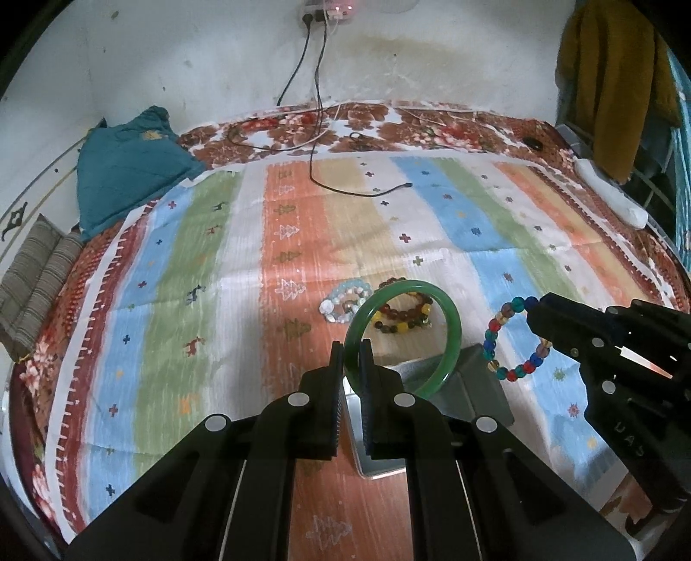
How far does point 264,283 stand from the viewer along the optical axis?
35.8 cm

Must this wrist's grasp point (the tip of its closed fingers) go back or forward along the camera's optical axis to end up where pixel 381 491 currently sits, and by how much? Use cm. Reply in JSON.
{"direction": "forward", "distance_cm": 6.3}

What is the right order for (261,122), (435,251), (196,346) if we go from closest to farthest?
1. (196,346)
2. (435,251)
3. (261,122)

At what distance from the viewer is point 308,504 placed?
18.0cm

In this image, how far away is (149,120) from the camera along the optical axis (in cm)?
62.3

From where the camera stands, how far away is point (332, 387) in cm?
8.4

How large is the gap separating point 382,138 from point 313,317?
0.636m

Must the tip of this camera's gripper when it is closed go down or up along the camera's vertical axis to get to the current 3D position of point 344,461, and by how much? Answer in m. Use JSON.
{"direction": "down", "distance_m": 0.134}

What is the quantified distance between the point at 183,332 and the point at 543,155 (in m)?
1.243

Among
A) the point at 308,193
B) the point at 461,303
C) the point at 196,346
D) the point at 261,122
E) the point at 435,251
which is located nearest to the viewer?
the point at 196,346

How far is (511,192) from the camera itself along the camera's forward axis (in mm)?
563

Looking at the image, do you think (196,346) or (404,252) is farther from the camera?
(404,252)

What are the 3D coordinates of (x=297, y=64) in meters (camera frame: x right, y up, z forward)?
(-0.181, 0.763, 0.673)

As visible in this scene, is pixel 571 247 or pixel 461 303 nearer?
pixel 461 303

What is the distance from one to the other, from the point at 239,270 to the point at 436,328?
288 mm

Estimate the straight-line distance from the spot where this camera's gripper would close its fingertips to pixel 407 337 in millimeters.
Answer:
197

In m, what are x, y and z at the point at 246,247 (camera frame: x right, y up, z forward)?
(-0.168, 0.061, 0.406)

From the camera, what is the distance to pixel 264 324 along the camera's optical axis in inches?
12.35

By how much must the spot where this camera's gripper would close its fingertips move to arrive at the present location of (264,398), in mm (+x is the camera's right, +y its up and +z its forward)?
(-89, -84, 118)

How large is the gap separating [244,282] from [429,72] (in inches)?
39.19

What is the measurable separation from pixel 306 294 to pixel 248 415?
0.174 meters

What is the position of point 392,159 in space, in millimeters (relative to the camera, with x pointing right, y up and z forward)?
(109, 322, 626)

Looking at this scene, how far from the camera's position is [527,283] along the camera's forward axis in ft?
1.195

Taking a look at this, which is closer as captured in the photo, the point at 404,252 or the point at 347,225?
the point at 404,252

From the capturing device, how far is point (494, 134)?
0.776m

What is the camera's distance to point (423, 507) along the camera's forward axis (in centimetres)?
3.8

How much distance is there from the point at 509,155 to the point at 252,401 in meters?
1.019
